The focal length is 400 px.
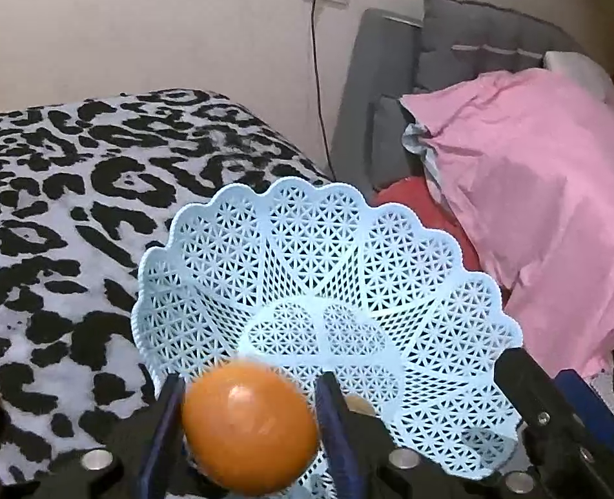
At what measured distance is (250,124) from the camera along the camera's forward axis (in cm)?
45.9

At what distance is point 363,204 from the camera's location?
27.9 cm

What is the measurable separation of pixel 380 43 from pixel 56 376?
1.342 m

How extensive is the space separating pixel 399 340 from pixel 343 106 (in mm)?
1269

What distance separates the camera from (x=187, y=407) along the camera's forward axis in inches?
3.71

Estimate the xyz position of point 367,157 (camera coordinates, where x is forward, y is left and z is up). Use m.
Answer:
(1.360, -0.214, 0.320)

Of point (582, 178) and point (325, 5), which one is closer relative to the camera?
point (582, 178)

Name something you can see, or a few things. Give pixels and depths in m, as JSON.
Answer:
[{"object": "light-blue lattice basket", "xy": [319, 257], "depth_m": 0.277}, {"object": "smooth round orange", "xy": [250, 427], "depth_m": 0.087}]

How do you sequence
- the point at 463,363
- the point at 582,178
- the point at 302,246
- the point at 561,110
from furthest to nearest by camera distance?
the point at 561,110 → the point at 582,178 → the point at 302,246 → the point at 463,363

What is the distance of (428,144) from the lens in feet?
3.838

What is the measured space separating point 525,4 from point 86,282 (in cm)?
216.0

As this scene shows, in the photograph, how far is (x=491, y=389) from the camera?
201mm

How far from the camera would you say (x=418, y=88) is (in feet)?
4.233

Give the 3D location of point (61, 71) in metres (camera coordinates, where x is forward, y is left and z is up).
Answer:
(0.865, 0.652, 0.512)

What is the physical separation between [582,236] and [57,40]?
4.544 ft

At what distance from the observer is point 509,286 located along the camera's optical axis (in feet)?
2.987

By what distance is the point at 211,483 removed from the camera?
0.157 m

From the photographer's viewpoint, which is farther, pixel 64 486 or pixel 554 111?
pixel 554 111
